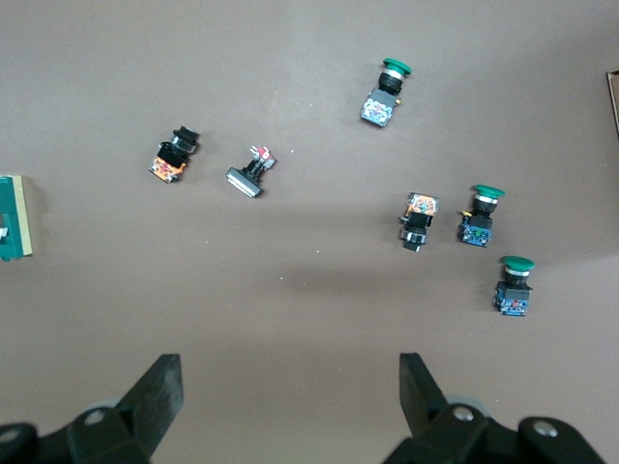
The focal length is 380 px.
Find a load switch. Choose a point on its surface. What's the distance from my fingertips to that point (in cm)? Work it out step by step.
Where the fingertips would meet: pixel (287, 369), depth ≈ 16.4 cm
Load switch: pixel (13, 218), depth ≈ 54.7 cm
Ahead = object depth - fingertip depth = 54.7 - 16.4 = 38.3 cm
Right of the fingertips ≈ -43.0 cm
Down from the fingertips ≈ -8.1 cm
Total distance = √(ahead² + right² + down²) = √(38.3² + (-43.0)² + (-8.1)²) = 58.2 cm
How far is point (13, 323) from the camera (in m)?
0.606
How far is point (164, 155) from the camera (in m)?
0.501
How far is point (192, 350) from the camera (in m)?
0.593
